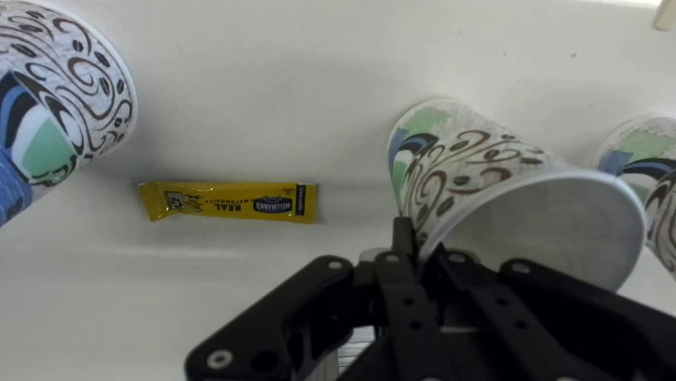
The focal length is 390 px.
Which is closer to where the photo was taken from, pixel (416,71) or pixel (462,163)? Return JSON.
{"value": "pixel (462,163)"}
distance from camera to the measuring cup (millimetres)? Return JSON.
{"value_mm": null}
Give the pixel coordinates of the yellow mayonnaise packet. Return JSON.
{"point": [227, 200]}
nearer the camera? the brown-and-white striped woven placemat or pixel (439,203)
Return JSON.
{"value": null}
